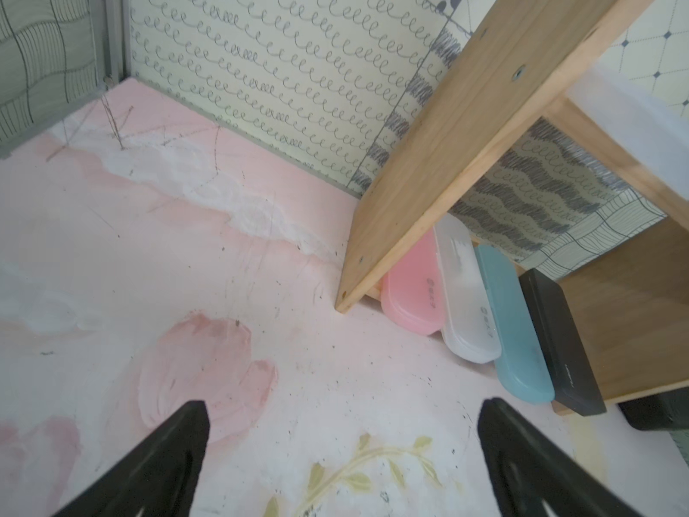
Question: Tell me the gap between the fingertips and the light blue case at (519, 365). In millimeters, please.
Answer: 323 mm

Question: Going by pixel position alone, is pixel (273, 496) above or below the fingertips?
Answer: Below

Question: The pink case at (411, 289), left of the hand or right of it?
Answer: Right

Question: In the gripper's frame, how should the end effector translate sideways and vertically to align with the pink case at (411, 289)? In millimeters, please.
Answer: Right: 73 mm and down: 90 mm

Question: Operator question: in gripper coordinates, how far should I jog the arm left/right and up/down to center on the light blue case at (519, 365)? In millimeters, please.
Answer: Right: 204 mm and down: 173 mm

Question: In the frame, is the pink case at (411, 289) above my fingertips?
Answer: Yes

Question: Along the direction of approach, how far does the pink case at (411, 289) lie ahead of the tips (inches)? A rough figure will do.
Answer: 8 in

